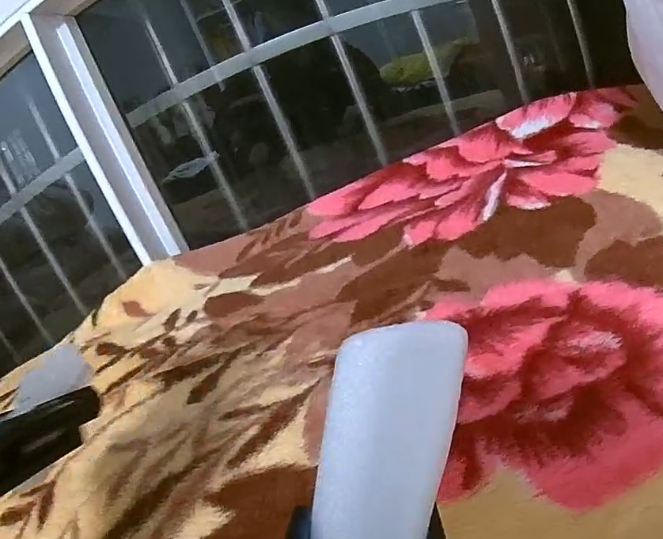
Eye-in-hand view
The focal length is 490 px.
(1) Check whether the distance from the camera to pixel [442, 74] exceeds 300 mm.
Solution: yes
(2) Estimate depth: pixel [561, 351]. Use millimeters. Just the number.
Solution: 230
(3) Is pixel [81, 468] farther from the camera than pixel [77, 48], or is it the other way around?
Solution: pixel [77, 48]
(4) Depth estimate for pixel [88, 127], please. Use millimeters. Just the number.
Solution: 507
